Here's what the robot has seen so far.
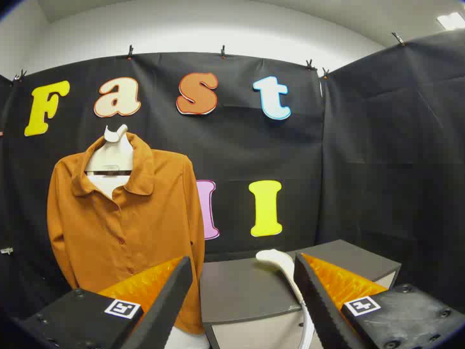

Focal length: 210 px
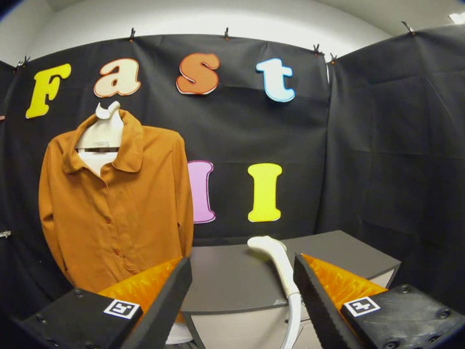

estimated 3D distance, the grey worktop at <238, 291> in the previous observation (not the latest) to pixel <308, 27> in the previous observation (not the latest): 189.2cm
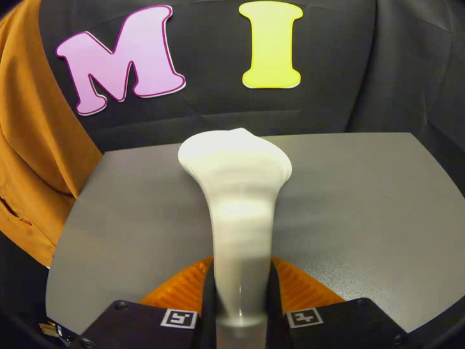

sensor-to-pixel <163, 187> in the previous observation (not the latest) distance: 46.6cm
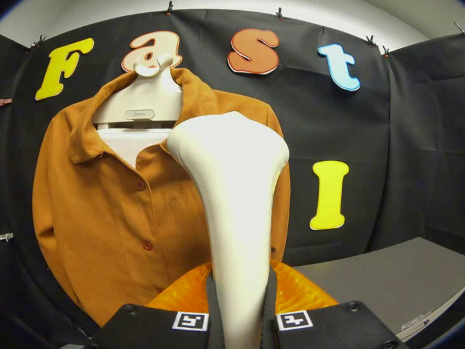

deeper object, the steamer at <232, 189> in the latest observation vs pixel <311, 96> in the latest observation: pixel <311, 96> in the latest observation
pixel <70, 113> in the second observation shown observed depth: 72.0cm
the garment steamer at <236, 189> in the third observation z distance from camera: 17.5cm
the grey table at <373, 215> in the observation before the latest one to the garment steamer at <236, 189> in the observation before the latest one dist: 14.2cm
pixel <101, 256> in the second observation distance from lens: 42.5cm
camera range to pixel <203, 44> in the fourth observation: 65.4cm
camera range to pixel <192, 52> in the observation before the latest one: 45.0cm
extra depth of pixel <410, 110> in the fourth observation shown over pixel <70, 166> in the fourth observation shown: 43.4cm
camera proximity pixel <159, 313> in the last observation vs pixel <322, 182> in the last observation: pixel <159, 313> in the last observation
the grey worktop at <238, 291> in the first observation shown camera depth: 43.5cm
